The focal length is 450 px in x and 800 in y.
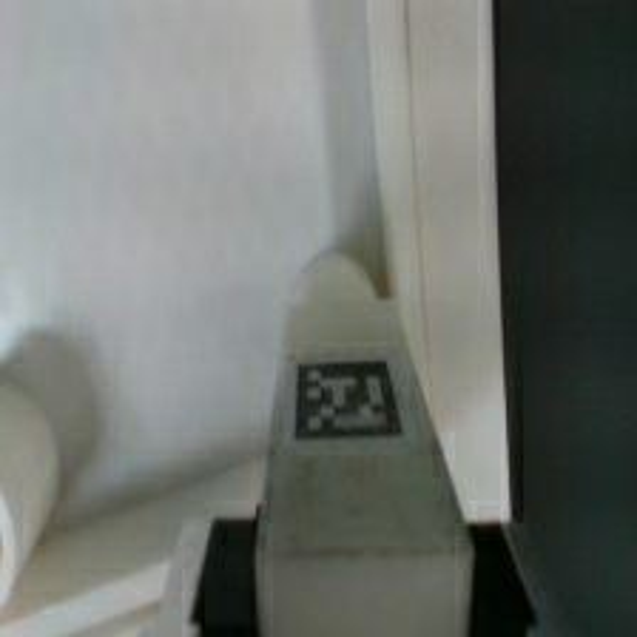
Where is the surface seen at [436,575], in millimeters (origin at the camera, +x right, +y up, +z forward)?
(16, -20, 62)

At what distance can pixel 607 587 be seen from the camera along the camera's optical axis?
17.6cm

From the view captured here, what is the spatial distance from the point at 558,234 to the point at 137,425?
0.147 m

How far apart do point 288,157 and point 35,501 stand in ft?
0.346

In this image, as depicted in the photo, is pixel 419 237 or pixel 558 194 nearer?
pixel 419 237

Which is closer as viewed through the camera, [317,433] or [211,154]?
[317,433]

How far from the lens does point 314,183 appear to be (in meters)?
0.143

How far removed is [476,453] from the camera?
134 mm

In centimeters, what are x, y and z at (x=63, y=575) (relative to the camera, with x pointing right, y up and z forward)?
(-8.5, -4.8, 14.7)

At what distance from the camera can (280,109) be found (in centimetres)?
13.9

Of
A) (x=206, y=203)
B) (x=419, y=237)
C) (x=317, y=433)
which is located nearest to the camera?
(x=317, y=433)

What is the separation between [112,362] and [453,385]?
0.111m

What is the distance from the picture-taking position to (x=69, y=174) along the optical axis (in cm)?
14.0

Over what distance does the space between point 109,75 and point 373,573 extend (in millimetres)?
119

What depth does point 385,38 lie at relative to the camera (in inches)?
4.43

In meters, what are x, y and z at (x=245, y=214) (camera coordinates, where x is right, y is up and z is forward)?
(-0.025, 0.018, 0.144)

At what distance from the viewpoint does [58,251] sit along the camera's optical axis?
0.144 meters

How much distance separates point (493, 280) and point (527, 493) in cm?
6.8

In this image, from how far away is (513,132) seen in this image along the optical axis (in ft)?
0.470

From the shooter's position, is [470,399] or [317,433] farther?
[470,399]

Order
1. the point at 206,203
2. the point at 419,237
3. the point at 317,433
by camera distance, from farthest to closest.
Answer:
1. the point at 206,203
2. the point at 419,237
3. the point at 317,433

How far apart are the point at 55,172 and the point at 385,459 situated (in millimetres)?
121

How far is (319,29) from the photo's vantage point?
135mm
